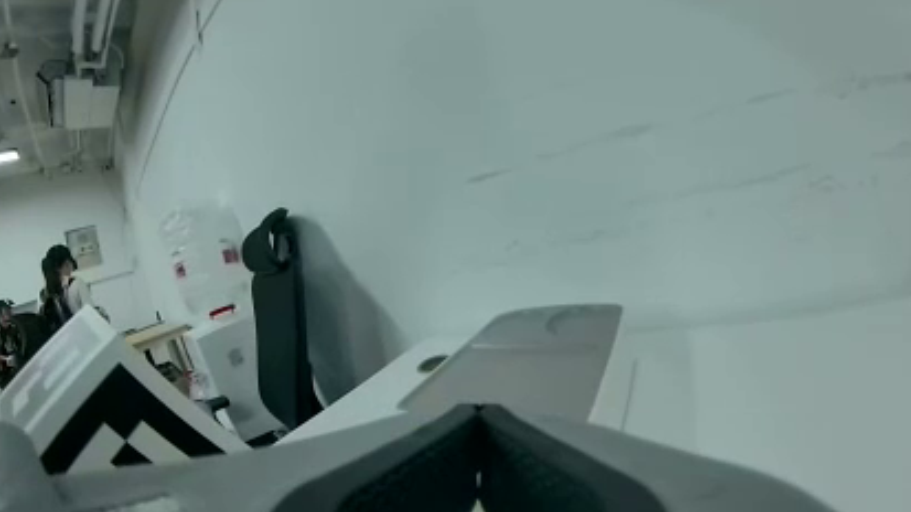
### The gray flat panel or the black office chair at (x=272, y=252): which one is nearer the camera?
the gray flat panel

